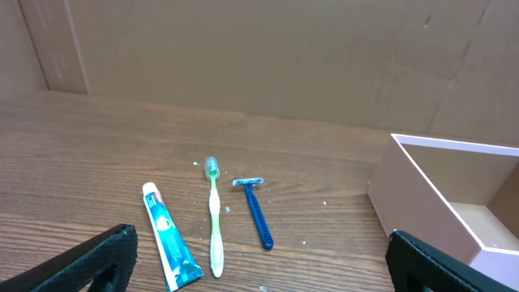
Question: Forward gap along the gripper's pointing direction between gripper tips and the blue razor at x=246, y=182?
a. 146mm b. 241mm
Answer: b

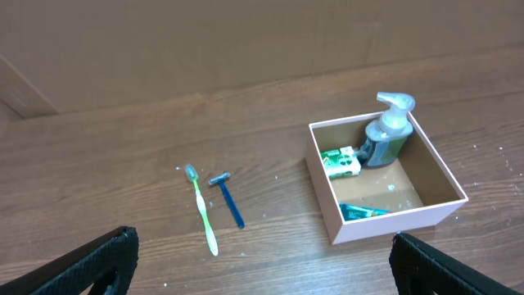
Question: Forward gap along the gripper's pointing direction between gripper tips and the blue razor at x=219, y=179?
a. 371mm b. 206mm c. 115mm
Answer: a

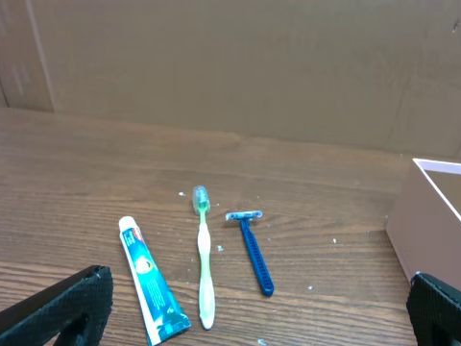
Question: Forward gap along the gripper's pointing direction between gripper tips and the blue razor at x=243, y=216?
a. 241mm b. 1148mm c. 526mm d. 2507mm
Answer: a

